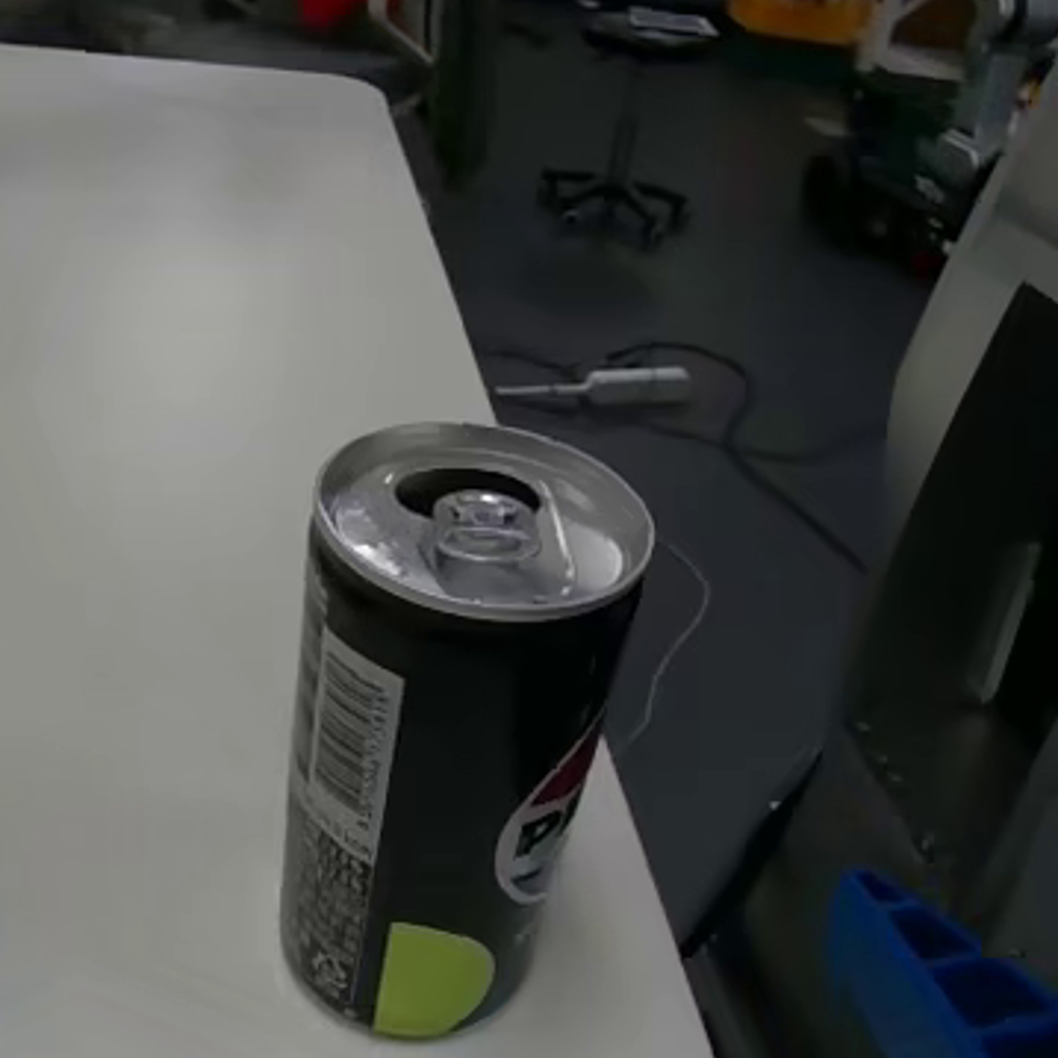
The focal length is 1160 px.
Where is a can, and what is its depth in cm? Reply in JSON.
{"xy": [461, 635], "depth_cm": 16.0}
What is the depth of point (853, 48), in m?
5.065
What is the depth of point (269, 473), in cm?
37.8
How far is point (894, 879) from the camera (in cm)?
35.4
